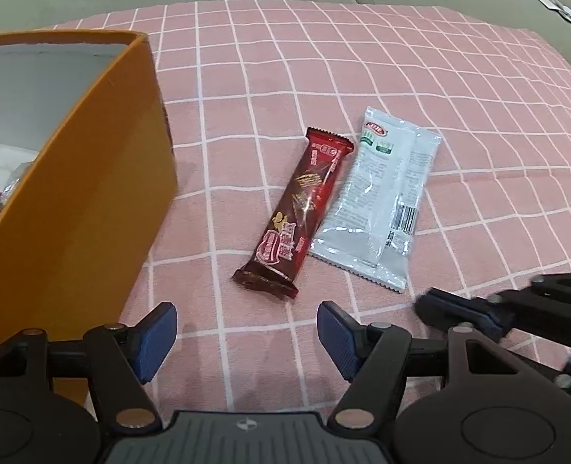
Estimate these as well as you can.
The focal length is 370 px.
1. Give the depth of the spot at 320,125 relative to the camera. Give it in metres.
0.280
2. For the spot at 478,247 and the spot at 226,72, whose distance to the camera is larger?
spot at 226,72
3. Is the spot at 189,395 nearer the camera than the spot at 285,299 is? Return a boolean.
True
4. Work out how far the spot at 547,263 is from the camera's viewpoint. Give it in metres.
0.235
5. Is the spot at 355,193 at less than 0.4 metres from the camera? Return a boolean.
True
